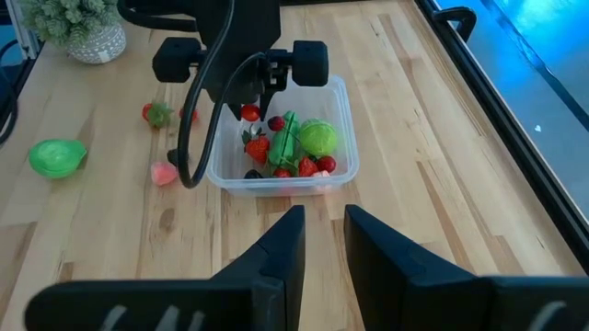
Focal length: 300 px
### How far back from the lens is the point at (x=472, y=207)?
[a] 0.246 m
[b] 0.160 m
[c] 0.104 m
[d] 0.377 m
[d]

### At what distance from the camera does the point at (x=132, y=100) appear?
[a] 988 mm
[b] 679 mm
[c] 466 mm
[c]

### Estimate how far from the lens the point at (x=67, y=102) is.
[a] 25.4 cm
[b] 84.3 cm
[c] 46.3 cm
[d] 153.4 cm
[c]

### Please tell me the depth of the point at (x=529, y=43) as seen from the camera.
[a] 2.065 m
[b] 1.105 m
[a]

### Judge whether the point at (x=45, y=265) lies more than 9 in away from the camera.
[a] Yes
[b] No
[a]

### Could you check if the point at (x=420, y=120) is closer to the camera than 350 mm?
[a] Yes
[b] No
[b]

